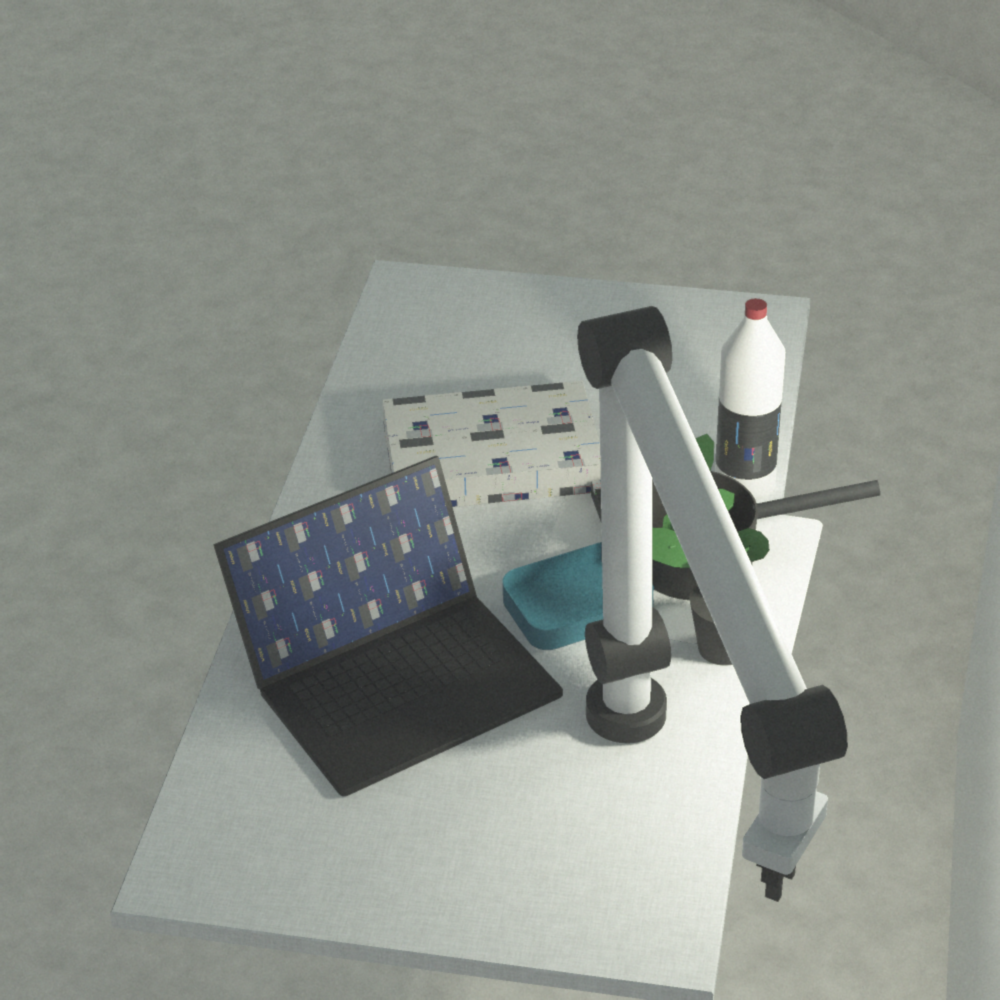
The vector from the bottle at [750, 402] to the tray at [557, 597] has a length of 38 cm.
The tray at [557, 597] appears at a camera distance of 312 cm.
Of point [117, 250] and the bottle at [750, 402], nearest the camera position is the bottle at [750, 402].
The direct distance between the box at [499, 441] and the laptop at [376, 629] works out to 40 cm.
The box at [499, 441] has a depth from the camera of 331 cm.
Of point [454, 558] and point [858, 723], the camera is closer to point [454, 558].
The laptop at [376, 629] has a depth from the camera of 305 cm.
